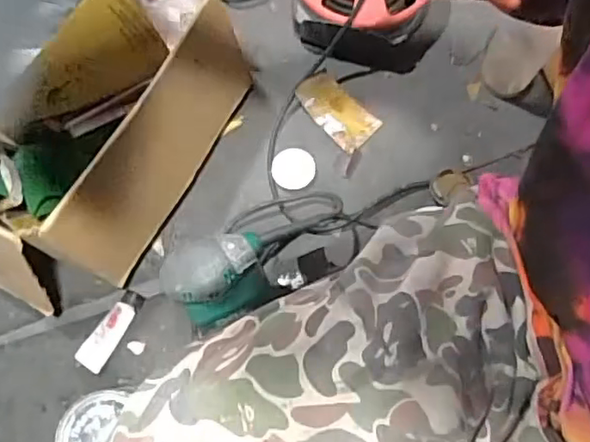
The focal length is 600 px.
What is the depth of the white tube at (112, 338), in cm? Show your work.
Edge pixels: (133, 293), (84, 369)
Actual span ≈ 11.5 cm
Apparent span = √((133 - 84)² + (369 - 293)²) = 90 px
Distance = focal length × actual span / apparent span = 600 × 11.5 / 90 = 76.7 cm
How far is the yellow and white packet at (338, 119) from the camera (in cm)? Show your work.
Edge pixels: (301, 82), (366, 142)
Actual span ≈ 12.5 cm
Apparent span = √((366 - 301)² + (142 - 82)²) = 88 px
Distance = focal length × actual span / apparent span = 600 × 12.5 / 88 = 85.2 cm
